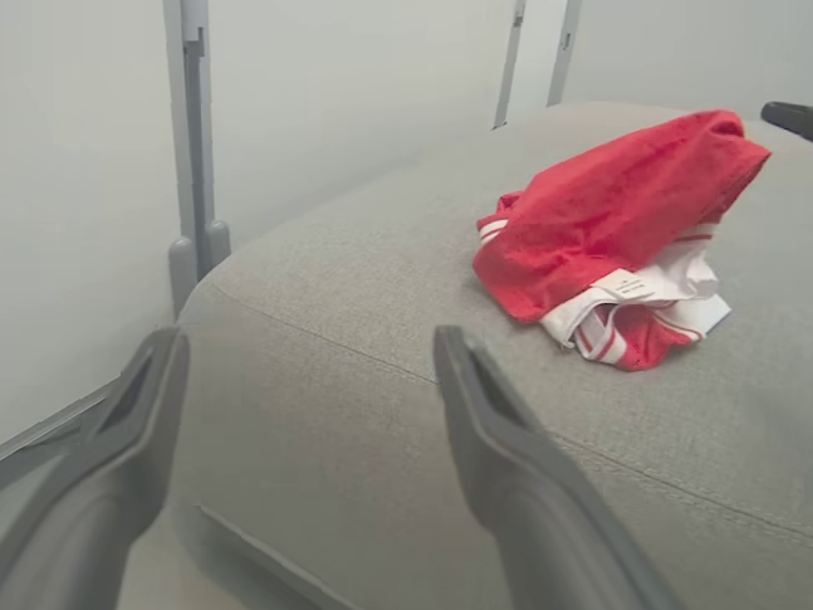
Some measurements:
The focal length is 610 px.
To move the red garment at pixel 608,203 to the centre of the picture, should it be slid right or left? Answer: left
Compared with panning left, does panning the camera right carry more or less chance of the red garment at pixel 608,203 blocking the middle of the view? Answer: more
